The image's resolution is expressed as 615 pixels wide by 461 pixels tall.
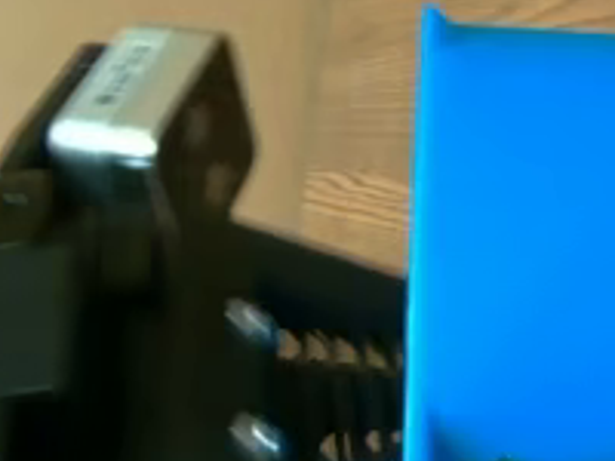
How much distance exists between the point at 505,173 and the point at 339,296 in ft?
0.25

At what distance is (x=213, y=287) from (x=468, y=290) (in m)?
0.08

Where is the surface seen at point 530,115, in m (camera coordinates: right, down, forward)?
(0.024, -0.012, 0.103)

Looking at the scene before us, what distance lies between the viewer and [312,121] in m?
0.90

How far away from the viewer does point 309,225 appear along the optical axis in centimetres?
87.5

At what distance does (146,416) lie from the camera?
14.6 cm

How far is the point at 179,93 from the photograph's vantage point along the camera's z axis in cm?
20.4

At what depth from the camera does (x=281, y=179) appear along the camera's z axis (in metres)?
0.90

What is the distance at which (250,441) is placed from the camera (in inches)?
5.78

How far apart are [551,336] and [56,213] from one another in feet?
0.28

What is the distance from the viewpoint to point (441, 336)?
94 millimetres

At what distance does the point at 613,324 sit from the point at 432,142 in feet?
0.08

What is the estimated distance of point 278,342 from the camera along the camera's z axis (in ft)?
0.55

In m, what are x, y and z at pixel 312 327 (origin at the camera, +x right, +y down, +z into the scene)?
(0.001, 0.017, 0.175)

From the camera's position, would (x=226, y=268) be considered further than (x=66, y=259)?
Yes

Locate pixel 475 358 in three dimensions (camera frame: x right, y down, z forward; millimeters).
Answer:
(16, 12, 93)

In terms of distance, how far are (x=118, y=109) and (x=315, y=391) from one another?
69 mm

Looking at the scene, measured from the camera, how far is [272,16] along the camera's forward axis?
879 millimetres
